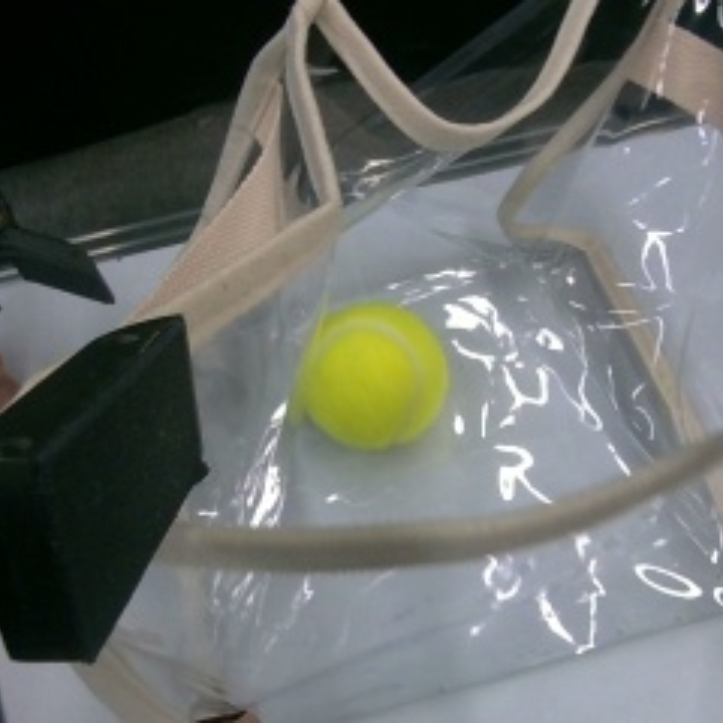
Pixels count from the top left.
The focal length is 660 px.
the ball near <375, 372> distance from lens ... 28.1 centimeters
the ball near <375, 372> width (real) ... 6.6 centimeters
